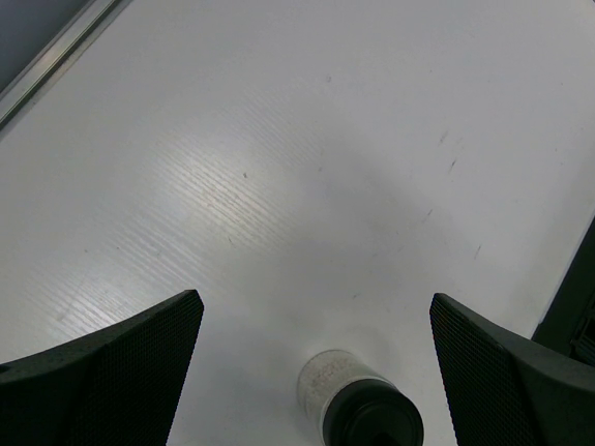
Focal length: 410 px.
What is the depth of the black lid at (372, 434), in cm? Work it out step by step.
Physical span ~ 6.3 cm
Edges: (323, 434), (422, 434)
Span in the image = 422 - 323 = 99 px
Distance from the camera = focal length * physical span / span in the image = 410 * 6.3 / 99 = 26.1 cm
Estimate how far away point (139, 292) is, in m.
0.314
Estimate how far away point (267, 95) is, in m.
0.342
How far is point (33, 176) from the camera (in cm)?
29.7
